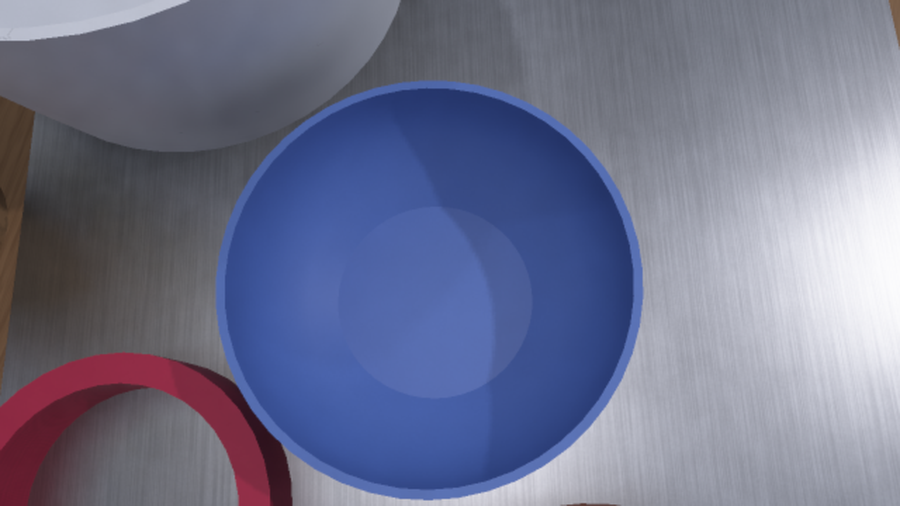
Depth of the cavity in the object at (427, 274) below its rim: 38 millimeters
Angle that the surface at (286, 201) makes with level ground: 66°
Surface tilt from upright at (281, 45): 7°
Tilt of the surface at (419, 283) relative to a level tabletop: 0°
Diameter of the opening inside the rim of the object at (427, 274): 112 millimeters
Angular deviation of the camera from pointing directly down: 14°
